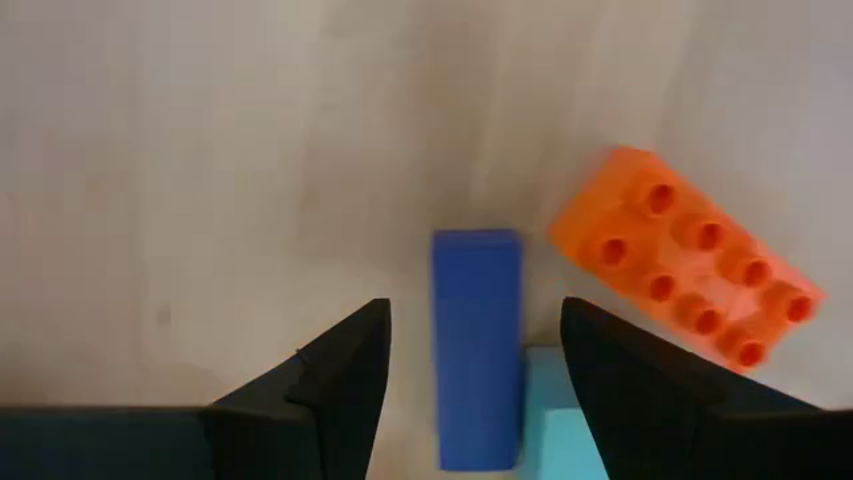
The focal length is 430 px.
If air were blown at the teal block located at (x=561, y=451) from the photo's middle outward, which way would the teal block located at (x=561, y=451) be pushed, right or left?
Right.
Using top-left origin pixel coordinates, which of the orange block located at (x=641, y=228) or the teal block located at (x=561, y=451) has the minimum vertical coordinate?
The orange block.
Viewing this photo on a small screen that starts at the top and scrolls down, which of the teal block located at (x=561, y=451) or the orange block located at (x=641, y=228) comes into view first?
The orange block.
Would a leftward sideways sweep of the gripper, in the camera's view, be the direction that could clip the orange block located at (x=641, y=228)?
No.
